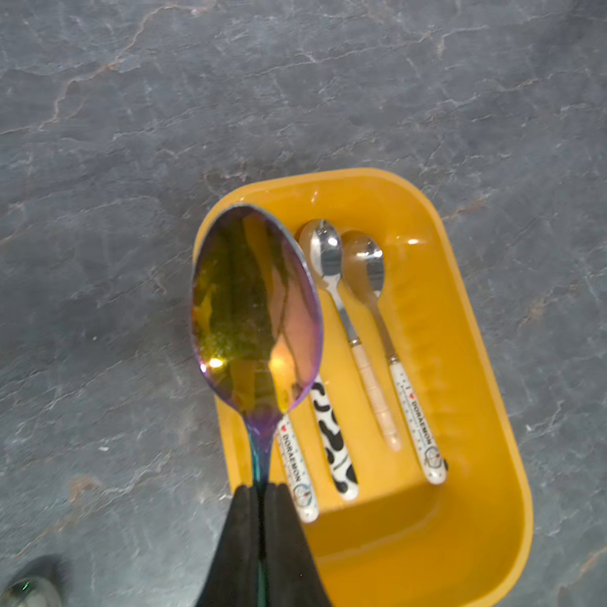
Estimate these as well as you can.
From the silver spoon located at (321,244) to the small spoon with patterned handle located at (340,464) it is 14.7 cm.
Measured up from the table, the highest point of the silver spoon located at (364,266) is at 2.2 cm.
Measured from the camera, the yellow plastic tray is 23.2 cm away.
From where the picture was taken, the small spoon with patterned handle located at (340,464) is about 23.1 cm away.
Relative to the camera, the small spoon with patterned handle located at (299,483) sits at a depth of 22.9 cm.
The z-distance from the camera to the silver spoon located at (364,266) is 26.0 cm.
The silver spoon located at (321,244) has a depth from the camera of 25.6 cm.
